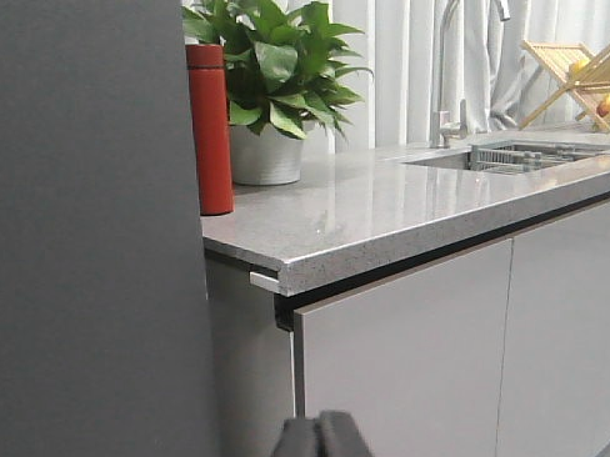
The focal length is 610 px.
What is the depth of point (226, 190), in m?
0.943
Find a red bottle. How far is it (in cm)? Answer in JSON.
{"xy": [210, 125], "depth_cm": 90.1}
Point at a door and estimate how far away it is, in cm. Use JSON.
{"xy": [53, 287], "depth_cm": 55.7}
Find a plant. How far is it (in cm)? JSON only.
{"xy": [271, 69], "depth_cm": 101.9}
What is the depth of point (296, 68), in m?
1.090
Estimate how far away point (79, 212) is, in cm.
55.9
